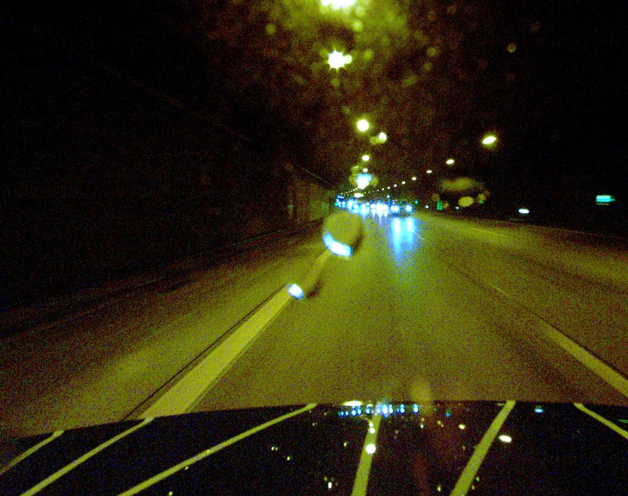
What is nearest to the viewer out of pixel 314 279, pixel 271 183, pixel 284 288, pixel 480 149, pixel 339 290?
pixel 339 290

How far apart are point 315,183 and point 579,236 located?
78.0ft

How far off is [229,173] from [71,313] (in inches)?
331

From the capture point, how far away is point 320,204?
3906 centimetres

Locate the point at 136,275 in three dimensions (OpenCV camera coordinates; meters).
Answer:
(-3.80, 0.57, 9.39)

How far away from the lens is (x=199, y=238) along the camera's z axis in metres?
12.2

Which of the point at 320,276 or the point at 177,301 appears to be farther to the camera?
the point at 320,276

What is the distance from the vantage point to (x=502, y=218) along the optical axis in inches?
1150

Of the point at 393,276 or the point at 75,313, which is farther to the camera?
the point at 393,276

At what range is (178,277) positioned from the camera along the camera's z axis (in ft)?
31.7

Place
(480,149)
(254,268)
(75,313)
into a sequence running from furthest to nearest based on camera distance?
1. (480,149)
2. (254,268)
3. (75,313)

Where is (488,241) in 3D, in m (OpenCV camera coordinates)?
(7.24, -0.24, 15.02)

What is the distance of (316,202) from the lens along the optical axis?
35.7 metres

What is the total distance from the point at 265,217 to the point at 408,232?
7499mm

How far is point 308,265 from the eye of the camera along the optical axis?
1117 cm

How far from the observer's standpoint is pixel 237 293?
26.7 ft

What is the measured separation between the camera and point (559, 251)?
10975mm

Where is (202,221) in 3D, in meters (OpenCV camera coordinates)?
(-3.25, -0.84, 12.32)

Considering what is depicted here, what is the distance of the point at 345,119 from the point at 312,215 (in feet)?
53.1

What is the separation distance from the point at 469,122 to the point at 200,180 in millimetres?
13345

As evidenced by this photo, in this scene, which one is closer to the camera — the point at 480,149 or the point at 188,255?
the point at 188,255

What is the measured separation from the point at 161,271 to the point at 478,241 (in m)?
11.4

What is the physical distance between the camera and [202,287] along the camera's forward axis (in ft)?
29.5
